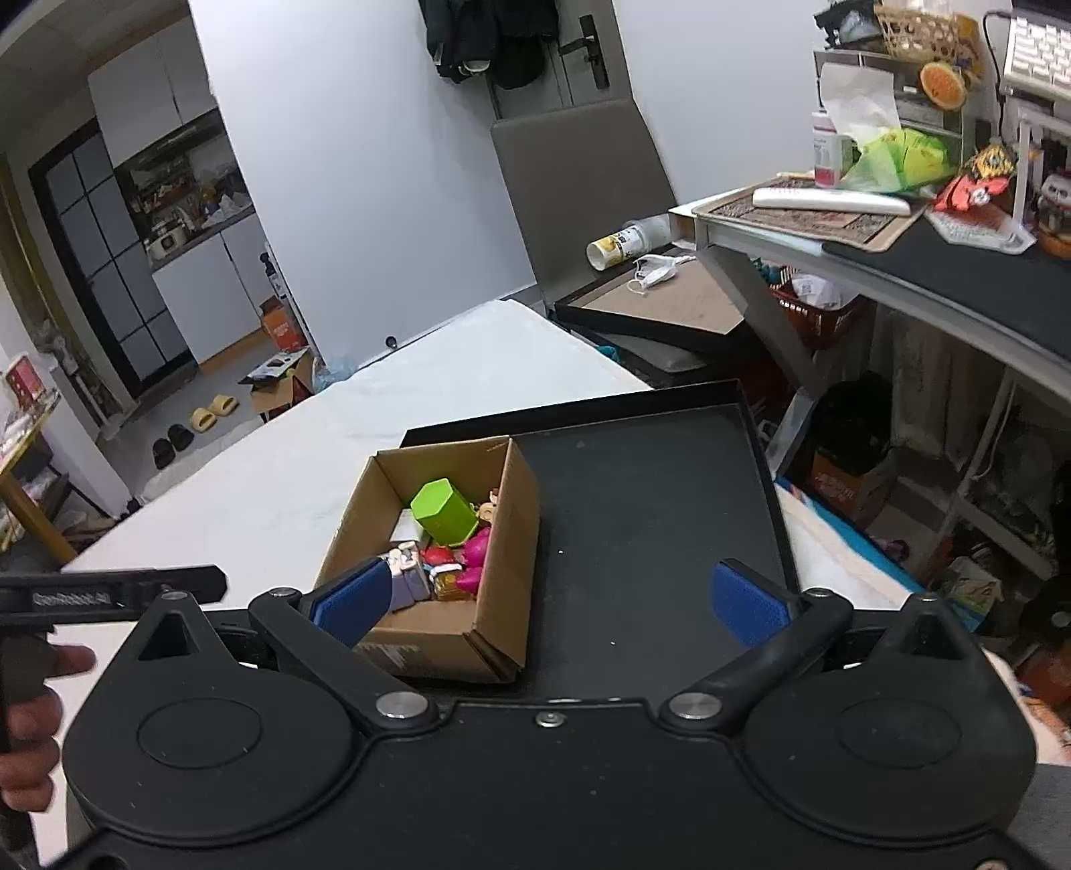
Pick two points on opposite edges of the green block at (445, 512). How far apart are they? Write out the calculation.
Actual size ~ 4.9 cm
Opposite edges: (426, 529), (463, 497)
Size in the image = sqrt((463 - 426)**2 + (529 - 497)**2) = 49 px
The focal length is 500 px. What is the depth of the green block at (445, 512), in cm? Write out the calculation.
Distance from the camera = focal length * actual size / size in the image = 500 * 4.9 / 49 = 50.0 cm
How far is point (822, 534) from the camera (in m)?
0.408
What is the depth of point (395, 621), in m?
0.438
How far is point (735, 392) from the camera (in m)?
0.555
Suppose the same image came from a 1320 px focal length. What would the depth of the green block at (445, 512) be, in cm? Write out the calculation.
Distance from the camera = focal length * actual size / size in the image = 1320 * 4.9 / 49 = 132.0 cm
